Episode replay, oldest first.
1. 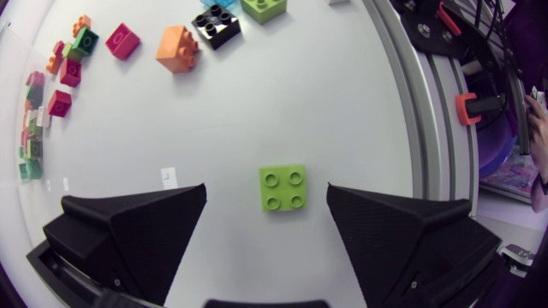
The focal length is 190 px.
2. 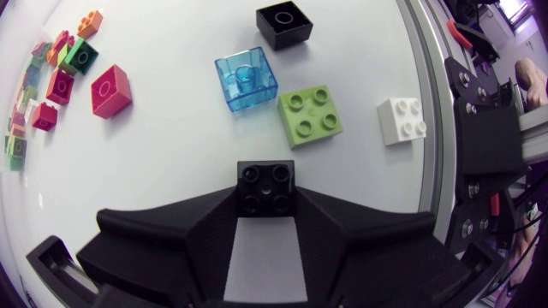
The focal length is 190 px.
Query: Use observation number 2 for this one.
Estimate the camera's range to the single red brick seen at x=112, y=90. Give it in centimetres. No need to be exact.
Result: Approximately 11 cm.
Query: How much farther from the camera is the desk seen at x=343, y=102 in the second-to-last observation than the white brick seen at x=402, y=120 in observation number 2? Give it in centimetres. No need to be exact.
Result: 4 cm.
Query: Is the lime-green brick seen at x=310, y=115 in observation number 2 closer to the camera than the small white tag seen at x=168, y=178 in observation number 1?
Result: Yes.
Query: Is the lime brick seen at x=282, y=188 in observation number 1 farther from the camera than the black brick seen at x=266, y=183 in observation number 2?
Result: Yes.
